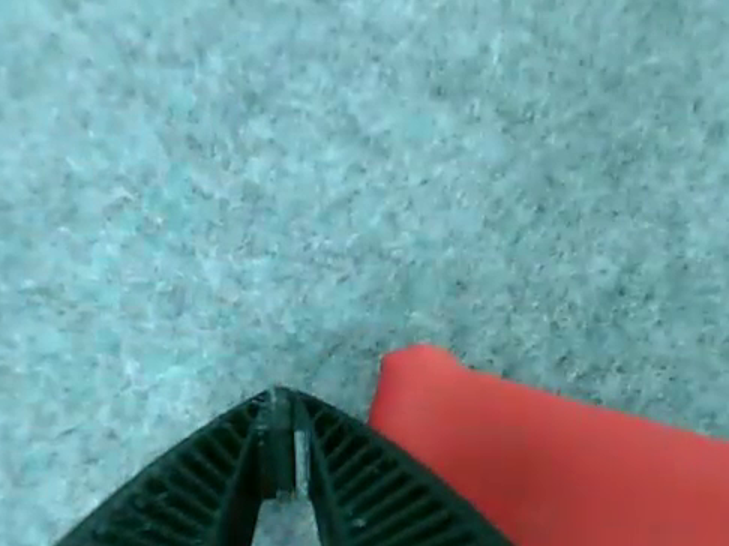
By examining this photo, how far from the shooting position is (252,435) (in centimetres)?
10.9

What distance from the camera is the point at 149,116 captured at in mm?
105

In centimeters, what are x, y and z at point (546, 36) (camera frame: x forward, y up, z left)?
(11.7, 3.9, -3.0)

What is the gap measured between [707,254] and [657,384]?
0.082 feet

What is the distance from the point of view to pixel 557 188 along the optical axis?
121 mm

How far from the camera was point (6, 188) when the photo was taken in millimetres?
102

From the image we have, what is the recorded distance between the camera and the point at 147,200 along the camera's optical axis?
10.6 centimetres

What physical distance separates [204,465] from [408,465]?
0.030m

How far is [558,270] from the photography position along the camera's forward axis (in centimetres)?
12.3

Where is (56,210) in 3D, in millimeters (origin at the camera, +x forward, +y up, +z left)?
(104, 10, 48)

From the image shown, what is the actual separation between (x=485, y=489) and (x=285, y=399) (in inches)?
1.61

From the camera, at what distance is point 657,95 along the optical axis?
12.2 centimetres

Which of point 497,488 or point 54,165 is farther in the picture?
point 497,488

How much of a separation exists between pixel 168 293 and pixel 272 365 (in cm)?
2.1

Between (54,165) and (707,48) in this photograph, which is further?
(707,48)

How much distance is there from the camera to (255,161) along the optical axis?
109 millimetres

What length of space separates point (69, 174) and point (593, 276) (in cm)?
9.0

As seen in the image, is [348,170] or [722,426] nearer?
[348,170]

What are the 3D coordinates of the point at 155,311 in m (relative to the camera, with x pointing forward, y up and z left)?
(0.109, -0.006, 0.034)

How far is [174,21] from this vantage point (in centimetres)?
10.4
